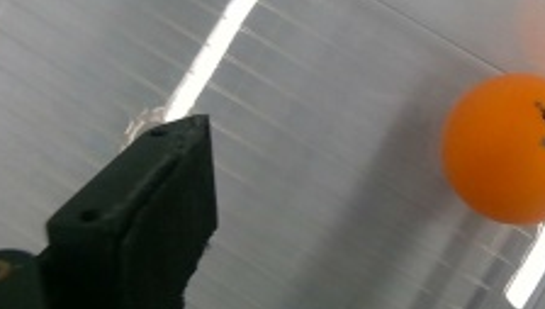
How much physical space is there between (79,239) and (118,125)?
127 millimetres

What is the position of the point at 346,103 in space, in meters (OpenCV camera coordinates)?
(0.025, -0.017, 0.172)

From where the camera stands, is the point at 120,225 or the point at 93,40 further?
the point at 93,40

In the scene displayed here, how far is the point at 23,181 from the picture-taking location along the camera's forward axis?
0.657 ft

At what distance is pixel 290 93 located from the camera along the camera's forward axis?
6.92 inches

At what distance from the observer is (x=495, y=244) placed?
0.536 ft

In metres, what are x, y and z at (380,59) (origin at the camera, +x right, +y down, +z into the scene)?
(0.035, -0.031, 0.168)

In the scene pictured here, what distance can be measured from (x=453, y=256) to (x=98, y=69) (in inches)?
5.30

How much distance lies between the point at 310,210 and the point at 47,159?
3.64 inches

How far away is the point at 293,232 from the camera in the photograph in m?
0.179

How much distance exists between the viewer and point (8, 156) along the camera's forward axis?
0.201 m

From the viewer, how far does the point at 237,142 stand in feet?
0.594

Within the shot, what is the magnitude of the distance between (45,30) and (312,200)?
109 millimetres

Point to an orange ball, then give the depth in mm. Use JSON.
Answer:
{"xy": [519, 147], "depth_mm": 128}

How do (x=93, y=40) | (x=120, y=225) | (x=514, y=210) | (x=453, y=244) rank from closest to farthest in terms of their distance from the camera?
(x=120, y=225), (x=514, y=210), (x=453, y=244), (x=93, y=40)

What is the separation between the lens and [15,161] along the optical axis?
7.89 inches

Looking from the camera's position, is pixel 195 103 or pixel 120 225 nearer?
pixel 120 225

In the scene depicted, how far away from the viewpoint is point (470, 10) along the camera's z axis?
16.2 cm

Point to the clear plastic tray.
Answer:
(217, 13)
